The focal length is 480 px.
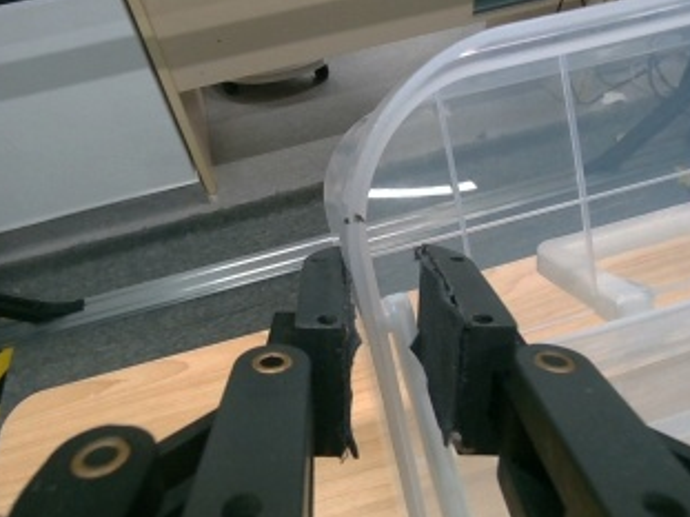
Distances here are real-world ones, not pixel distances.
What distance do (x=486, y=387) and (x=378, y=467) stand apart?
0.231 meters

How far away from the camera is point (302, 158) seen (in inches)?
57.70

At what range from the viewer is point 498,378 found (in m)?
0.078

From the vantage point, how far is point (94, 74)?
1052mm

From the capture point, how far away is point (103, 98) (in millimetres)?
1095

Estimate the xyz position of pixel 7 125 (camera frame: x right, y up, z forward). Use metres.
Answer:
(-0.776, 0.307, 1.074)

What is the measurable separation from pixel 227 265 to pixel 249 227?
5.58 inches

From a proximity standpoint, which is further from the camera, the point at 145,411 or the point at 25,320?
the point at 25,320

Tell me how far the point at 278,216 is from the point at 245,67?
1.276 feet

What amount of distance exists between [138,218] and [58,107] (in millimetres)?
361

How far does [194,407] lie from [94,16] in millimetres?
985

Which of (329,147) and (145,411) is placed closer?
(145,411)

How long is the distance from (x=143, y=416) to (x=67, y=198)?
1142mm

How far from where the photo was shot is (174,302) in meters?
1.159

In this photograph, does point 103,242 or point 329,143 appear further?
point 329,143

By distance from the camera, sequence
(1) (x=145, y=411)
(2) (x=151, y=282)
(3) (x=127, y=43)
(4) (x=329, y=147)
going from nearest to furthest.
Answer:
(1) (x=145, y=411), (3) (x=127, y=43), (2) (x=151, y=282), (4) (x=329, y=147)

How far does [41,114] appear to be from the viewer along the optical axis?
1077 mm

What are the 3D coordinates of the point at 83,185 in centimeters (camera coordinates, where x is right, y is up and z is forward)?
(-68.8, 19.3, 123.6)

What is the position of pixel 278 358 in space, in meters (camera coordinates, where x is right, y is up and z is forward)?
(-0.010, -0.015, 0.072)

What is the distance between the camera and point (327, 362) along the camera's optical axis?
3.08 inches

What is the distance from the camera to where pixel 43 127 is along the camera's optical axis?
1100mm

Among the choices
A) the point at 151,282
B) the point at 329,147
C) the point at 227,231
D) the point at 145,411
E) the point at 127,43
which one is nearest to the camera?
the point at 145,411

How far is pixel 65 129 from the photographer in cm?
111.9
